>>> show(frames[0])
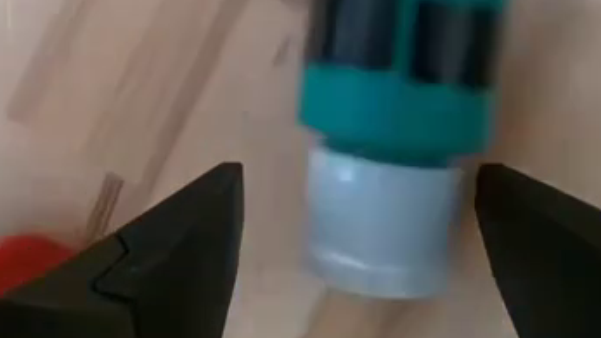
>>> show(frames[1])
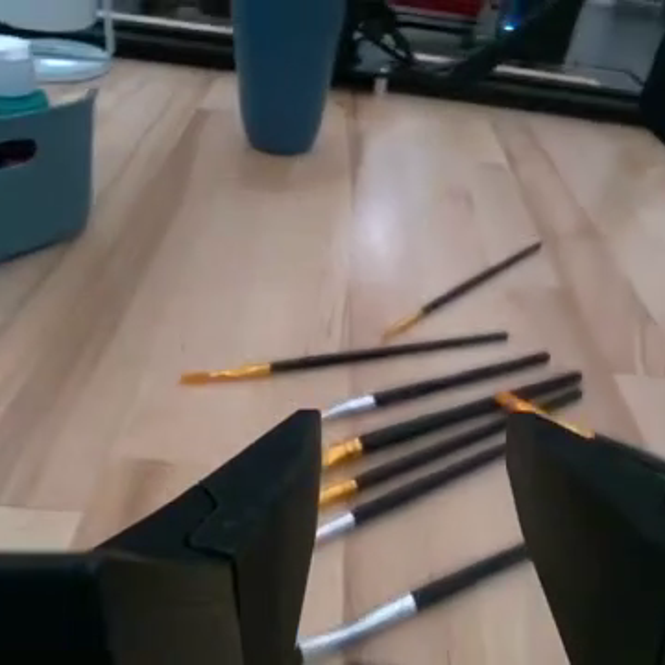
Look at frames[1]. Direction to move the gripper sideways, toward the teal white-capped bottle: left.
